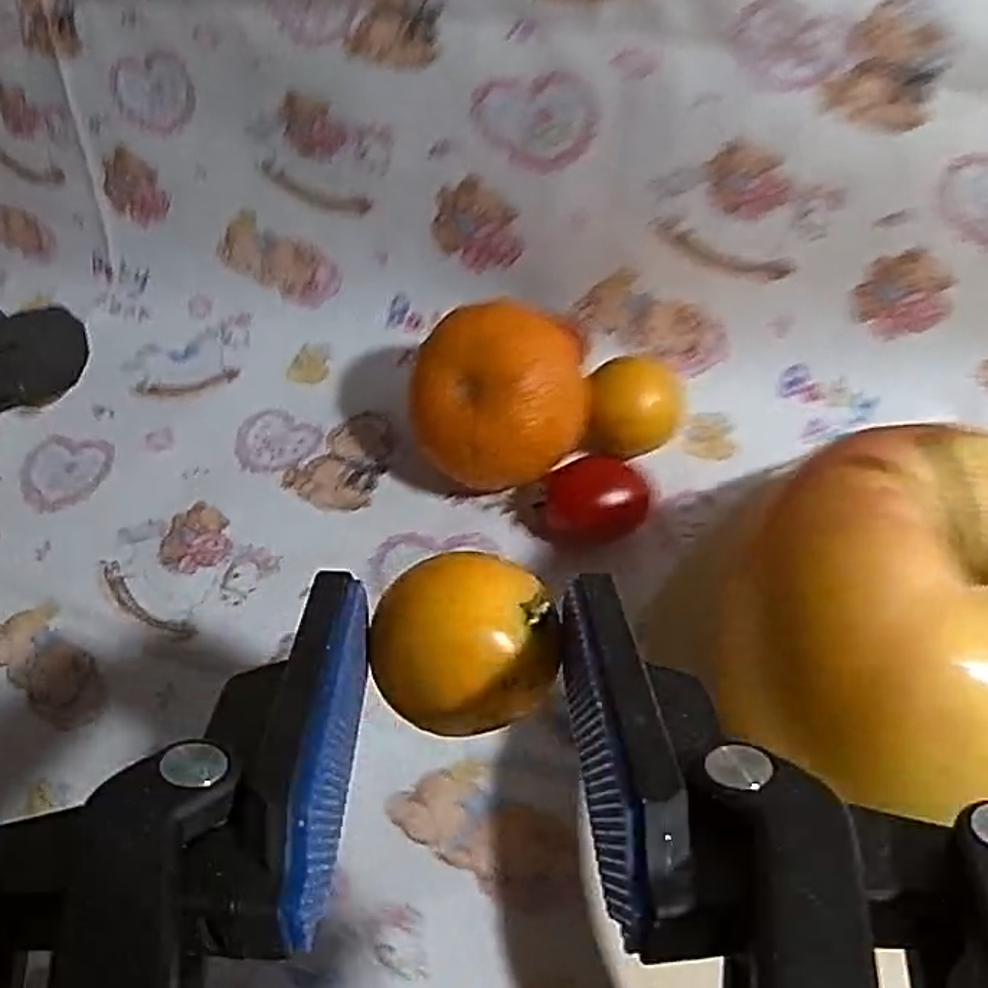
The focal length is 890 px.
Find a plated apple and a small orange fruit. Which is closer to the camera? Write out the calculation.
Plated apple: pixel (932, 609), depth ≈ 12.5 cm
Small orange fruit: pixel (500, 402), depth ≈ 22.3 cm
Compare the depths: 12.5 < 22.3
Answer: plated apple
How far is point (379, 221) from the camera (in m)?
0.284
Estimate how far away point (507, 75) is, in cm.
23.3
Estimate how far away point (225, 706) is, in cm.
9.4
